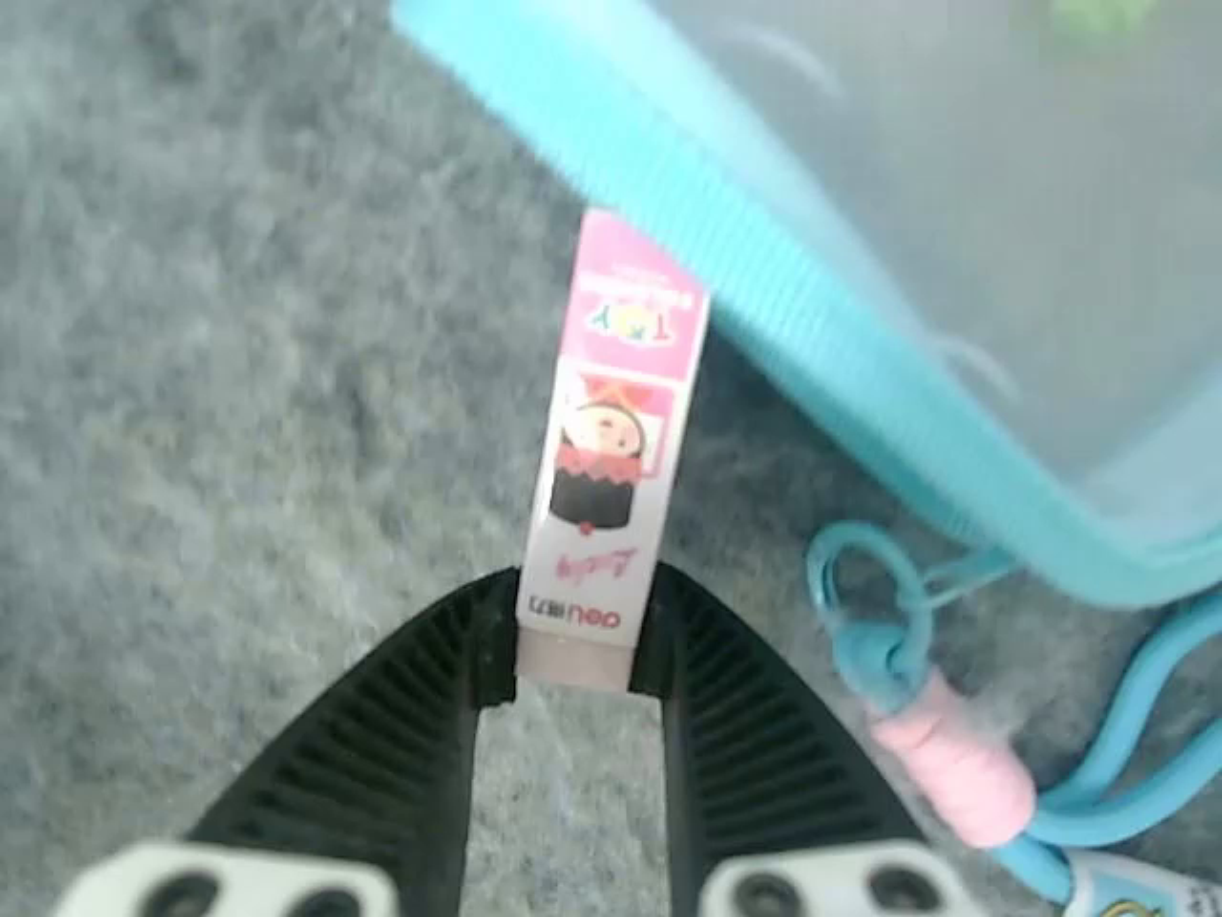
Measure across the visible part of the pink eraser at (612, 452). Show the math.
Actual size ≈ 5.9 cm
Edges: (572, 683), (649, 243)
Apparent size = √((649 - 572)² + (683 - 243)²) = 447 px
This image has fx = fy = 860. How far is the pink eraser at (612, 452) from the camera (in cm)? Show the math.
Depth = focal length · actual size / apparent size = 860 · 5.9 / 447 = 11.4 cm
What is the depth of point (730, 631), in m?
0.111
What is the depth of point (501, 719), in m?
0.145
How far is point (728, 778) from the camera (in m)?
0.090
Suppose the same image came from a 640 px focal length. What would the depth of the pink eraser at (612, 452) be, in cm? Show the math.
Depth = focal length · actual size / apparent size = 640 · 5.9 / 447 = 8.4 cm
